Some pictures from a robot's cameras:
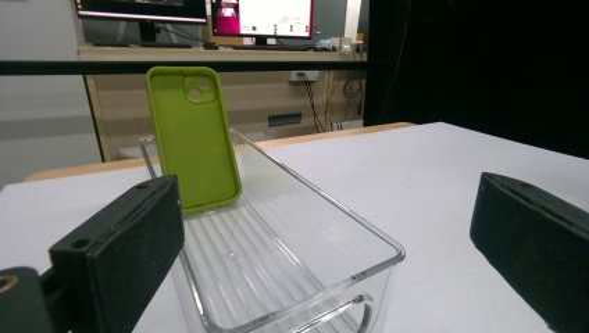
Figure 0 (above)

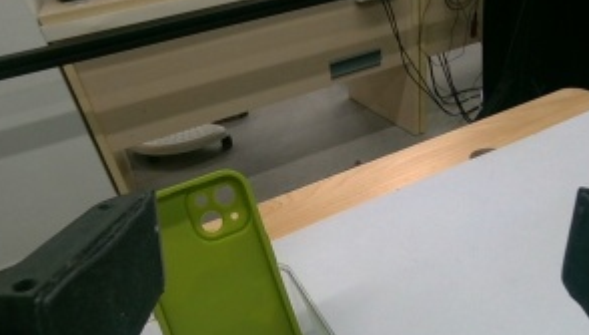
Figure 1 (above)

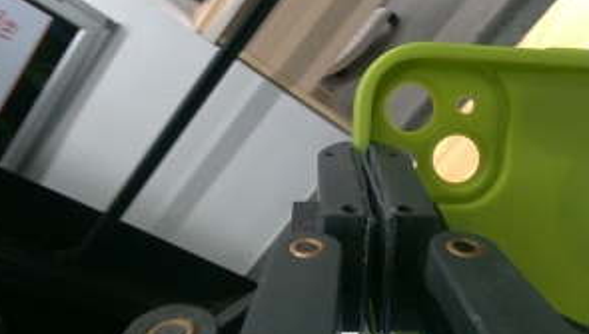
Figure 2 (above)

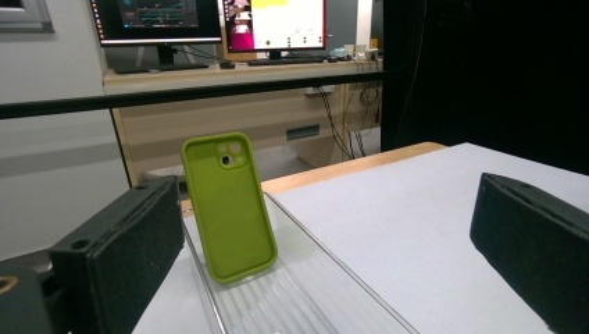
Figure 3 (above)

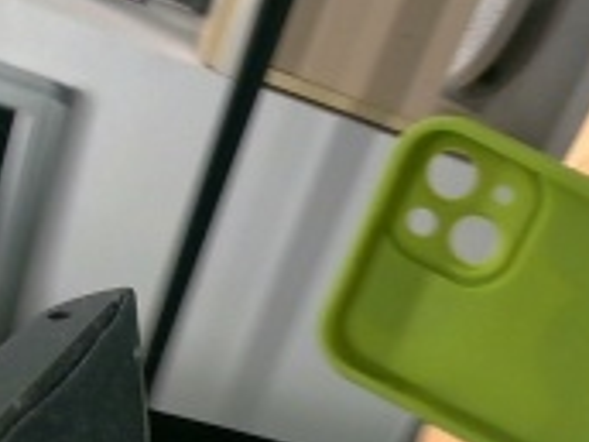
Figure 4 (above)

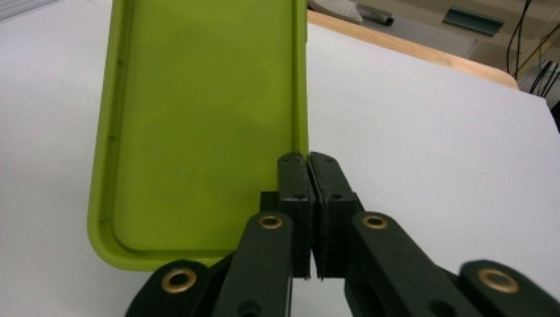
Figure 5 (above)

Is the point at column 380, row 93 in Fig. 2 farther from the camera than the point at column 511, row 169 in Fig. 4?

nope

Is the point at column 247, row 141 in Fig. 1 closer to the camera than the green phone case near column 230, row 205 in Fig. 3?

nope

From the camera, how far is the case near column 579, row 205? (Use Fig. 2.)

about 9.9 cm

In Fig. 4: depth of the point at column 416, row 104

about 137.5 cm

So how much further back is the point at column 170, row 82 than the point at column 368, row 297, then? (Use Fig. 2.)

about 119.9 cm

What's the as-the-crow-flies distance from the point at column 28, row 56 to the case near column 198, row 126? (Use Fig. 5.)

about 26.7 cm

